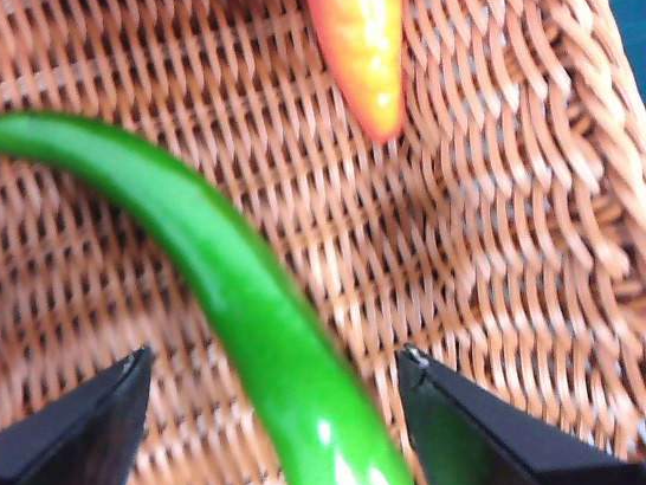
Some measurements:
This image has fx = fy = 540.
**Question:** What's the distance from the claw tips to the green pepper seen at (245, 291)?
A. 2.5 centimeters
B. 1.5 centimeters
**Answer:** A. 2.5 centimeters

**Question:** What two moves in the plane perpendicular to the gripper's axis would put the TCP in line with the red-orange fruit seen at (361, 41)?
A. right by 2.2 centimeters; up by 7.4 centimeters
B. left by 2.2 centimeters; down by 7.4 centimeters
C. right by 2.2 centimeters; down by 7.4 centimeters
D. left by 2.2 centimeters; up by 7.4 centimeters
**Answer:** A. right by 2.2 centimeters; up by 7.4 centimeters

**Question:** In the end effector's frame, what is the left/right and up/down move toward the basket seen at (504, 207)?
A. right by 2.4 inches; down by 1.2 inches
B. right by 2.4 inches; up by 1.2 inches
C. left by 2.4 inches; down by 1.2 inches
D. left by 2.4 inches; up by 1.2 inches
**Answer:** B. right by 2.4 inches; up by 1.2 inches

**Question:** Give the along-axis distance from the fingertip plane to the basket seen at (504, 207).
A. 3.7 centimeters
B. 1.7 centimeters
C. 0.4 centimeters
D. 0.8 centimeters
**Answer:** A. 3.7 centimeters

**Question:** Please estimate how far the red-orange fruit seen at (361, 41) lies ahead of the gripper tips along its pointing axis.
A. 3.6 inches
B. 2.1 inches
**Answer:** B. 2.1 inches

